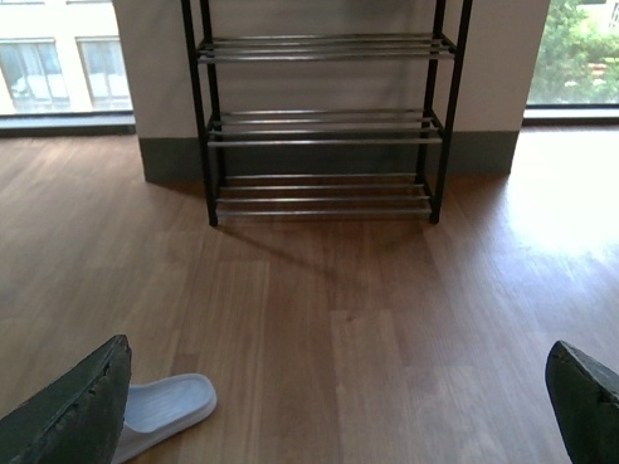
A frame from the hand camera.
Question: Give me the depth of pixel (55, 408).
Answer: approximately 73 mm

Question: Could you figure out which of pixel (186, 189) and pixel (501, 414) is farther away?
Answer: pixel (186, 189)

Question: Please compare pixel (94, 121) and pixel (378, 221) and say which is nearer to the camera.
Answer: pixel (378, 221)

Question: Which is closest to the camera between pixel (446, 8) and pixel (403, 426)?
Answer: pixel (403, 426)

